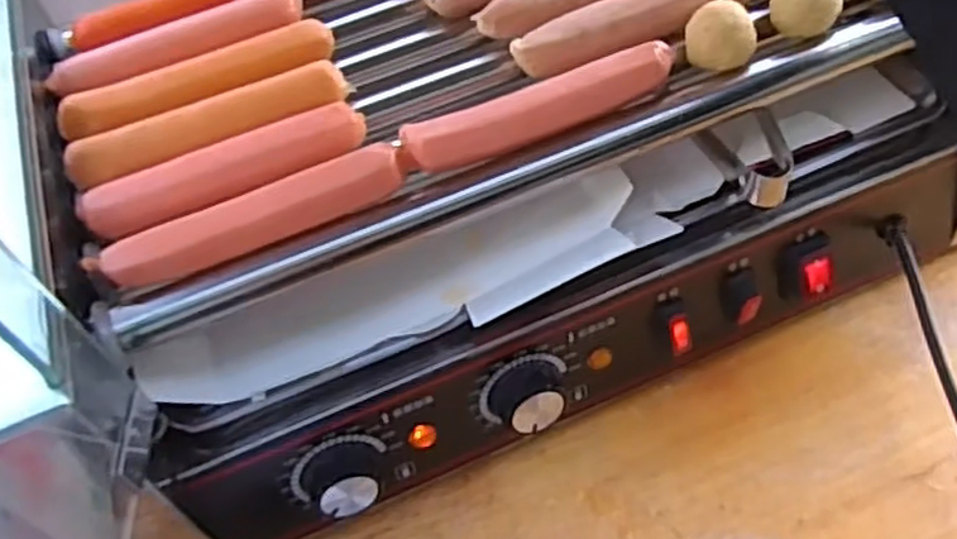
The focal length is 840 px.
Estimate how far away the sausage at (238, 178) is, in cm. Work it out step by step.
Opposite edges: (82, 223), (362, 122)
Actual span ~ 14.2 cm
Apparent span = sqrt((362 - 82)**2 + (223 - 122)**2) = 298 px
Depth = focal length * actual span / apparent span = 840 * 14.2 / 298 = 40.0 cm
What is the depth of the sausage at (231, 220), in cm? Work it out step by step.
Opposite edges: (102, 280), (403, 165)
Actual span ~ 14.4 cm
Apparent span = sqrt((403 - 102)**2 + (280 - 165)**2) = 322 px
Depth = focal length * actual span / apparent span = 840 * 14.4 / 322 = 37.6 cm
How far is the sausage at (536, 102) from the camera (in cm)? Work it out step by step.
Opposite edges: (401, 161), (674, 65)
Actual span ~ 14.0 cm
Apparent span = sqrt((674 - 401)**2 + (161 - 65)**2) = 289 px
Depth = focal length * actual span / apparent span = 840 * 14.0 / 289 = 40.7 cm
